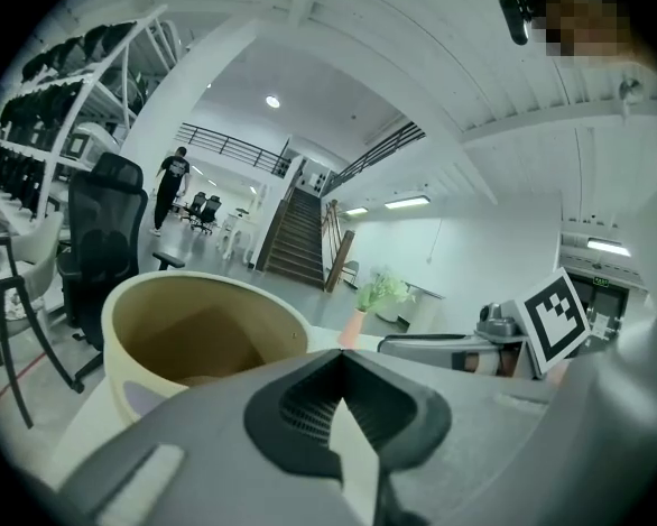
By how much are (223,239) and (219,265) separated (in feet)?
2.922

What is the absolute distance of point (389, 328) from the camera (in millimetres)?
2485

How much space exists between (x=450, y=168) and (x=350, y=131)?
4.655 meters

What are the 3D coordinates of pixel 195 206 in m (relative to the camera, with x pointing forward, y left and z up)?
(4.285, 4.014, 1.693)

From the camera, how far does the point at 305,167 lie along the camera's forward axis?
20.001 ft

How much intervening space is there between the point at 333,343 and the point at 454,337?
403 millimetres

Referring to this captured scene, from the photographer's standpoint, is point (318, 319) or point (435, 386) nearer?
point (435, 386)

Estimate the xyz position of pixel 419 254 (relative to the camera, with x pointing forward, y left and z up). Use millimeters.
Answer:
(2950, -1731, 176)

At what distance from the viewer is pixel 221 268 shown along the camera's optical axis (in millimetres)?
2248

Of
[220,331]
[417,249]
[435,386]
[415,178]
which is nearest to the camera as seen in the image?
[435,386]

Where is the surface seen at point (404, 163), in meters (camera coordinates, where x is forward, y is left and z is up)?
(2.332, -1.191, 1.611)

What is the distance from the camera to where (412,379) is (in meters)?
0.057

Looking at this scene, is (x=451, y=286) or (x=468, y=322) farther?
(x=451, y=286)

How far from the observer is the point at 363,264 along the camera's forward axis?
14.388ft

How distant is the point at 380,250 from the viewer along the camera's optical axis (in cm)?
396.7

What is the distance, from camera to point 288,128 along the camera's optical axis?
5111 mm

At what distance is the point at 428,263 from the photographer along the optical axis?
2719mm

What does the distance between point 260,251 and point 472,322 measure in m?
3.351

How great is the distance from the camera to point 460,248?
2251 mm

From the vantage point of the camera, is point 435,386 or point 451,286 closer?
point 435,386

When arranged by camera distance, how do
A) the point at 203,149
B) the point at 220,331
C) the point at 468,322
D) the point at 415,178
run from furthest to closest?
the point at 203,149 → the point at 415,178 → the point at 468,322 → the point at 220,331

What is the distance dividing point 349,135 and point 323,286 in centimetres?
540.5

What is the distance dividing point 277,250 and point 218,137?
4.972 metres
